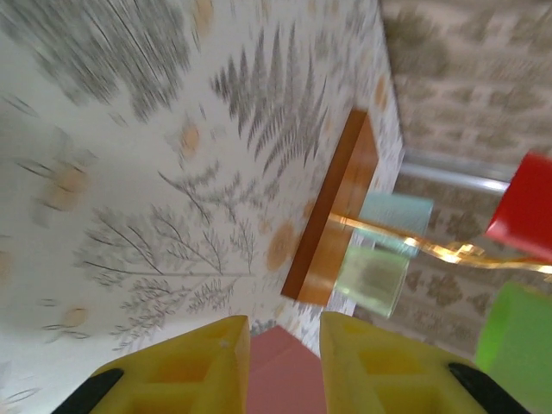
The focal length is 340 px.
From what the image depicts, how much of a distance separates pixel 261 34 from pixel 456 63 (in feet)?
1.121

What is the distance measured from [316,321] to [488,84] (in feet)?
1.302

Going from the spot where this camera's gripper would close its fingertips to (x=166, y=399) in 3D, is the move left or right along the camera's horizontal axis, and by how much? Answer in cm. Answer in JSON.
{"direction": "left", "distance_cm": 2.2}

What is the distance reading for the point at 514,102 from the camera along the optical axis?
0.462 meters

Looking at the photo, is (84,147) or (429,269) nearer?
(84,147)

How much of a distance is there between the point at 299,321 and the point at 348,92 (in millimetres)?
266

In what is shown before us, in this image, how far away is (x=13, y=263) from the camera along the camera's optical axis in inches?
4.37

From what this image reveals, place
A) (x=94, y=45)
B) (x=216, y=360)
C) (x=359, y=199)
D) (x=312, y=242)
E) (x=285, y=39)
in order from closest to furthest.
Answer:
(x=216, y=360) < (x=94, y=45) < (x=285, y=39) < (x=312, y=242) < (x=359, y=199)

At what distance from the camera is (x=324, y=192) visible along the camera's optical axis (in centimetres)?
34.3

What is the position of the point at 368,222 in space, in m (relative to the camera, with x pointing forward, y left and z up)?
(0.374, -0.100, -0.017)

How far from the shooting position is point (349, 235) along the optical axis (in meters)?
0.431

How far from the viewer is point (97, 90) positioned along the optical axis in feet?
0.392

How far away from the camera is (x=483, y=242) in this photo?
0.687 metres

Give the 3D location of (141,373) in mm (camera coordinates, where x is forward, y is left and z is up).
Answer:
(63, 26, -31)

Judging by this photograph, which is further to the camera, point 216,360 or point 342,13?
point 342,13

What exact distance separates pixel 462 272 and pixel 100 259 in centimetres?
72.1

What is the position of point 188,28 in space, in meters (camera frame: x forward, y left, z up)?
(0.147, 0.040, 0.079)

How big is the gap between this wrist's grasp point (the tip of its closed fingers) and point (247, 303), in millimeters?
184

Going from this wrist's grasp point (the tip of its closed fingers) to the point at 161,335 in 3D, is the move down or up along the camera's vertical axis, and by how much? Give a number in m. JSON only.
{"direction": "down", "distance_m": 0.038}

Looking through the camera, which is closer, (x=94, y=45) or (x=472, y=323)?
(x=94, y=45)

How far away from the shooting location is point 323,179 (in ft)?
1.134

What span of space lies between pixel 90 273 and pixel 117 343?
0.147ft

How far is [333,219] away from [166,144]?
0.743 ft

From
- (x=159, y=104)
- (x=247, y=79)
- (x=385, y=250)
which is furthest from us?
(x=385, y=250)

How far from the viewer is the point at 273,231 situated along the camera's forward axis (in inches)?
10.86

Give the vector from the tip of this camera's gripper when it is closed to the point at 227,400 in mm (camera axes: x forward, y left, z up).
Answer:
(-30, 12, -3)

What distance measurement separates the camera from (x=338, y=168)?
13.60 inches
